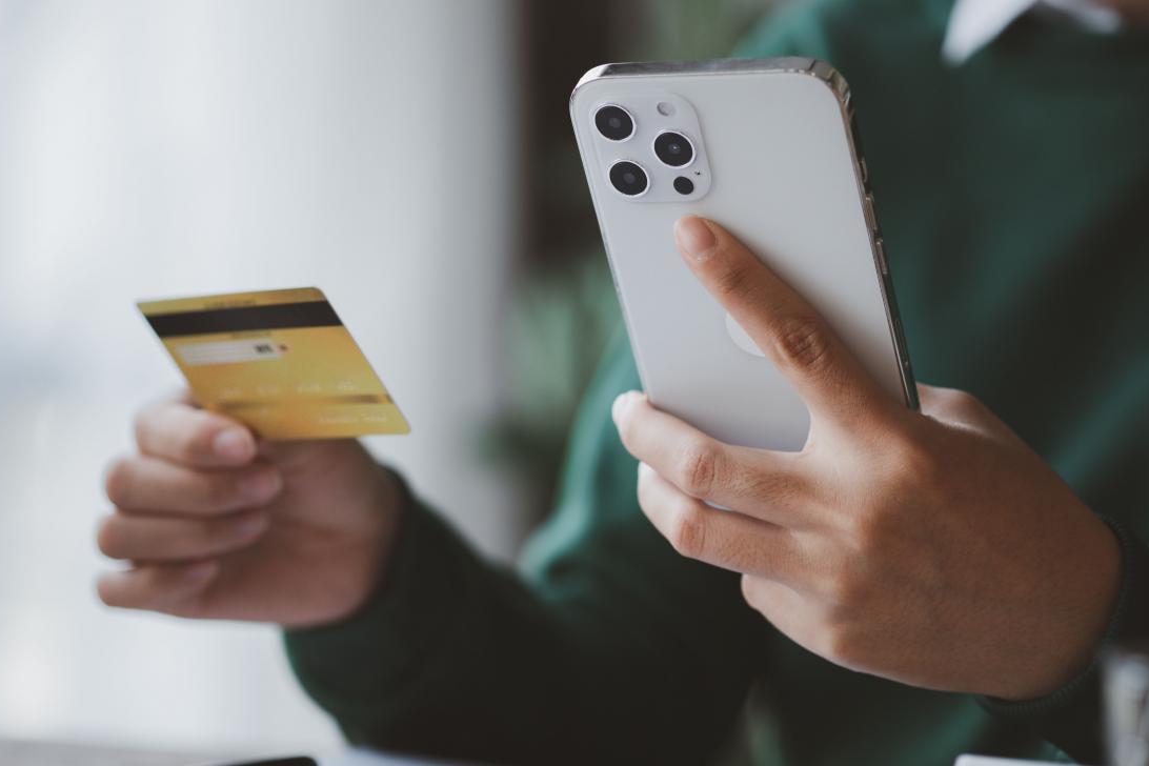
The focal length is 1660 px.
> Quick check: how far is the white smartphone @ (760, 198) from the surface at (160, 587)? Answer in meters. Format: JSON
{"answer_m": 0.254}
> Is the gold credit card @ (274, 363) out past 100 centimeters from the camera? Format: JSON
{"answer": false}
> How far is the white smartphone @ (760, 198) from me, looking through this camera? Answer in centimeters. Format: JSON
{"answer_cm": 44.2}
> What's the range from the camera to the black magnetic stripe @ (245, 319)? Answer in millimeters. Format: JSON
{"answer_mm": 511}
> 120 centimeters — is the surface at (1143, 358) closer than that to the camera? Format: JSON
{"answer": true}
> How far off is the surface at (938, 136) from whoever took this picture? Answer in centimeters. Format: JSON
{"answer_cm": 67.3}
